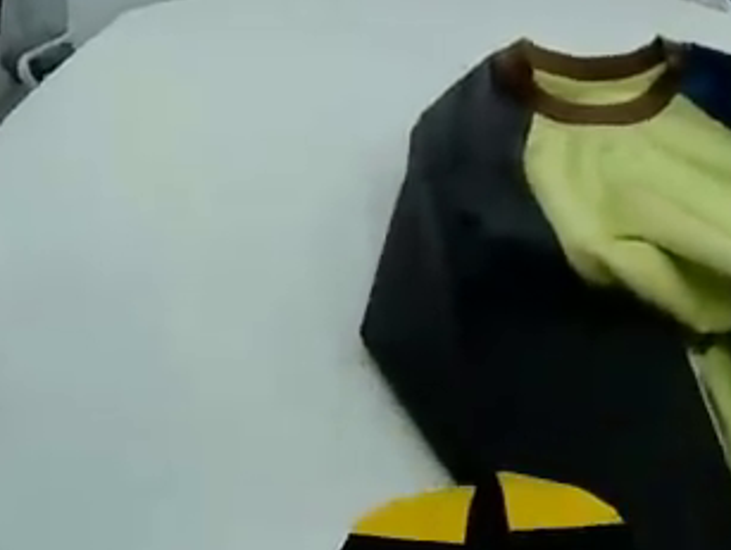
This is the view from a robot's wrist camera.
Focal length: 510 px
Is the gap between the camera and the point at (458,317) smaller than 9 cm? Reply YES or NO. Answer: NO
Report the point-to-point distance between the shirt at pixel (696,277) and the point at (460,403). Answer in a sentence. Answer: The straight-line distance between the shirt at pixel (696,277) and the point at (460,403) is 9.3 cm.
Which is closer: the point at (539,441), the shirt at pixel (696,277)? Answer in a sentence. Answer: Of the shirt at pixel (696,277) and the point at (539,441), the one nearer the lens is the point at (539,441).
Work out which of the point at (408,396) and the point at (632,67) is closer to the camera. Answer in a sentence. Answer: In the comparison between the point at (408,396) and the point at (632,67), the closer to the camera is the point at (408,396).
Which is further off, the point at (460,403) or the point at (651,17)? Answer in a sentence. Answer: Comparing the point at (460,403) with the point at (651,17), the object at greater depth is the point at (651,17).
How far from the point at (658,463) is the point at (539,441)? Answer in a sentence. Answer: The 3D distance between the point at (539,441) and the point at (658,463) comes to 3.2 cm.
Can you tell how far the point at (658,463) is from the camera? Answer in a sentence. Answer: The scene depth at the point at (658,463) is 10.7 cm.
